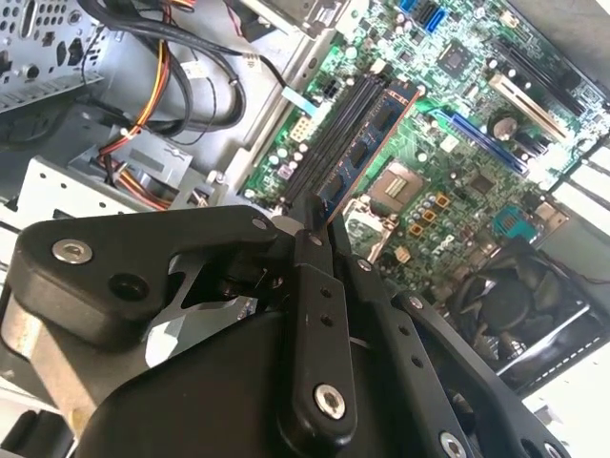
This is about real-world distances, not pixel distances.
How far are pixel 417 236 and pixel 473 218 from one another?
56mm

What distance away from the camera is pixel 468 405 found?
0.090 metres

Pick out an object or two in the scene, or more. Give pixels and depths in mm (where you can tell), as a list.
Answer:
- processor socket (392, 186): 353 mm
- ram (371, 142)

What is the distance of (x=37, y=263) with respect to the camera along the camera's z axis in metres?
0.063

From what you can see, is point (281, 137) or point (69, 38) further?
point (281, 137)

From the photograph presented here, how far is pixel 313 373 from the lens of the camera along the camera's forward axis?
0.215ft

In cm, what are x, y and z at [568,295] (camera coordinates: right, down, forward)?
(18.2, 4.6, 25.7)

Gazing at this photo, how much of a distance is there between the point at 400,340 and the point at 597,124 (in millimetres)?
355

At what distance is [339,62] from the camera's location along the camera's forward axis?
0.298m

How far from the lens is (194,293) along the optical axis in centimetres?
10.2

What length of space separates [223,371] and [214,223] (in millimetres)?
42

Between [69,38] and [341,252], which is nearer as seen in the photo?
[341,252]

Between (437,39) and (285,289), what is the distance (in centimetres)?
27.4

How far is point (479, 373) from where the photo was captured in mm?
94

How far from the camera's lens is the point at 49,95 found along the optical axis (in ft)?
0.780

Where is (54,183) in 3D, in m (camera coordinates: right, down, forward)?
(-0.127, -0.023, 0.190)

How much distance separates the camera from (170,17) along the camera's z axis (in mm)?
283

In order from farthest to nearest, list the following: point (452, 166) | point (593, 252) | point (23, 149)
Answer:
point (452, 166) → point (593, 252) → point (23, 149)
